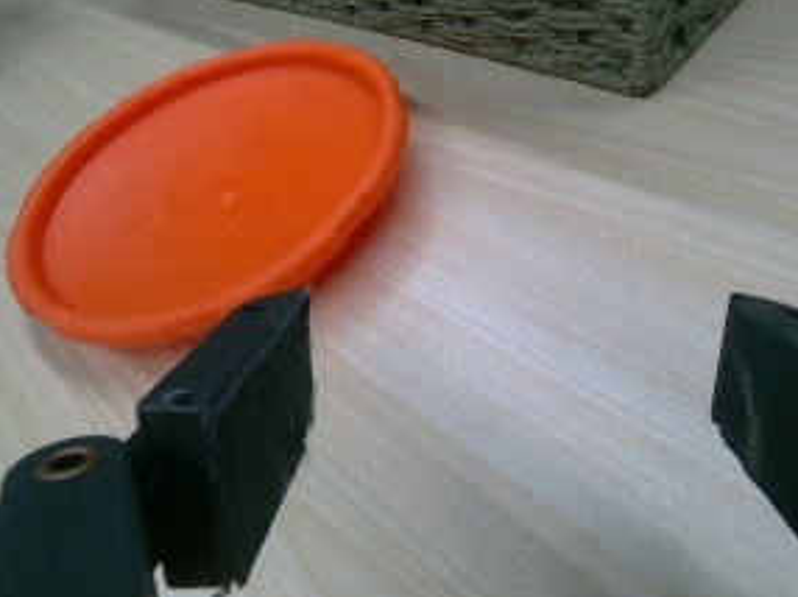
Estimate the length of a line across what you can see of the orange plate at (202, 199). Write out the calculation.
True size ≈ 14.4 cm
Edges: (12, 288), (401, 100)
Size in the image = sqrt((401 - 12)^2 + (288 - 100)^2) = 432 px
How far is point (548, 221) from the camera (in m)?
0.195
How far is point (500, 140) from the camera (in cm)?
22.6
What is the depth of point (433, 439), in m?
0.155
